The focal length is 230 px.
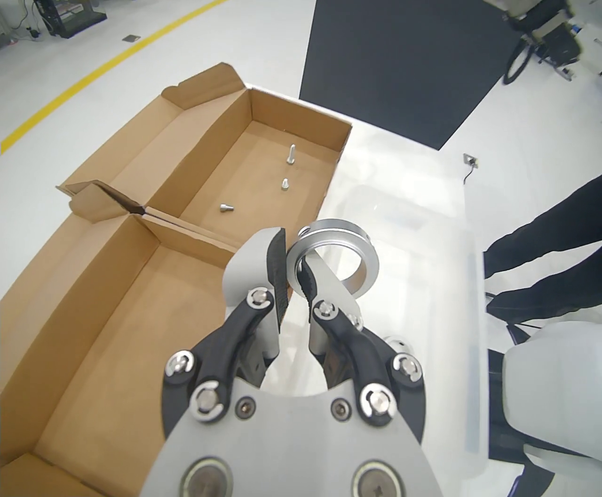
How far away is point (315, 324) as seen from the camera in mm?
87

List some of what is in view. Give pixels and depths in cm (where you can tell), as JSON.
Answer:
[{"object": "open brown cardboard box", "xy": [117, 329], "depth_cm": 27.9}, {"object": "silver metal collar ring", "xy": [348, 228]}]

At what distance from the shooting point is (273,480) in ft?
0.150

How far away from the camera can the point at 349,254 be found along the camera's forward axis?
372mm

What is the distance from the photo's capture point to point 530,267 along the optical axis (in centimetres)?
136.5

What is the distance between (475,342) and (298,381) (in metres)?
0.277

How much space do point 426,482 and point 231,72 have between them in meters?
0.557

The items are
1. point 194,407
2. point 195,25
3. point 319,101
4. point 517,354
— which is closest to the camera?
point 194,407

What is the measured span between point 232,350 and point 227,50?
2637mm

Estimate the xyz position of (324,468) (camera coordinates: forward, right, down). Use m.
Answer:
(0.047, 0.007, 0.048)

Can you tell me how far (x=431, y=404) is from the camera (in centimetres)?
29.1

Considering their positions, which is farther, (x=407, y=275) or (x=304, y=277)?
(x=407, y=275)

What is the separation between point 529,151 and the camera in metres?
2.031

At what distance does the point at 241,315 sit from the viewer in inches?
3.28

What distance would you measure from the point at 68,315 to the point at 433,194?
24.52 inches

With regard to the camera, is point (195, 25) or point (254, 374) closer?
point (254, 374)

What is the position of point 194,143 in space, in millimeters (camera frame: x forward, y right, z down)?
(345, -154, -168)

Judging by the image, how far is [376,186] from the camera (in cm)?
44.8
